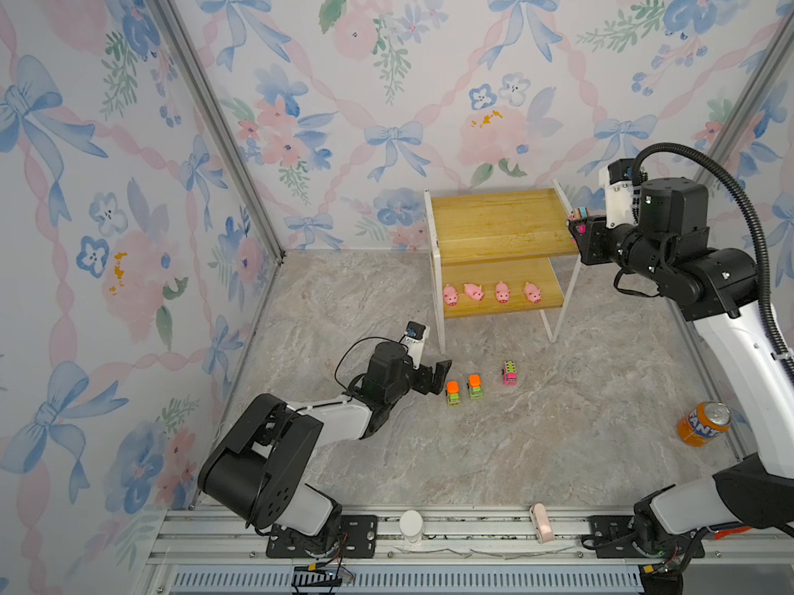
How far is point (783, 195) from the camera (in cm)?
82.0
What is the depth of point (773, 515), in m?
0.42
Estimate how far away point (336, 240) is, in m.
1.23
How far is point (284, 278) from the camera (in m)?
1.18
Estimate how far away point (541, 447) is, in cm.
86.3
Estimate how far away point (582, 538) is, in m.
0.77
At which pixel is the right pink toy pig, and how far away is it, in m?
(532, 292), 0.897 m
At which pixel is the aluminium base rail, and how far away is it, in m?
(423, 550), 0.746 m
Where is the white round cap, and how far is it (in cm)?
(411, 522), 70.6 cm
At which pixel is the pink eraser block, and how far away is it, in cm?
(539, 511), 75.6 cm
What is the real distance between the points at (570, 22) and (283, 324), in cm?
95.8
